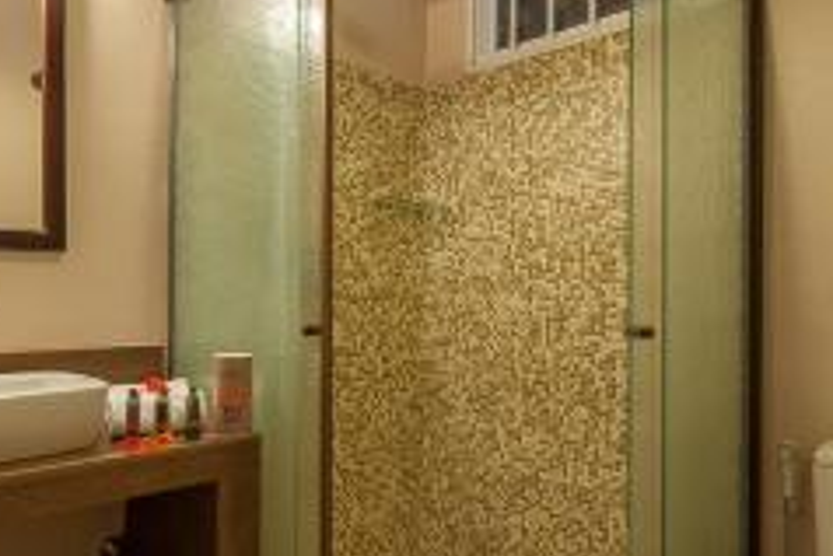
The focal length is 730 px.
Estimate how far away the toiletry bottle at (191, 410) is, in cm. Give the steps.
Endpoints: (196, 385), (192, 439)
Physical size ~ 13.0 cm
Size in the image = sqrt((196 - 192)**2 + (439 - 385)**2) = 54 px
Depth = focal length * physical size / size in the image = 730 * 13.0 / 54 = 175.7 cm
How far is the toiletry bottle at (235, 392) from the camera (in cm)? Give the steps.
Endpoints: (231, 352), (231, 433)
Physical size ~ 19.1 cm
Size in the image = 433 - 352 = 81 px
Depth = focal length * physical size / size in the image = 730 * 19.1 / 81 = 172.1 cm
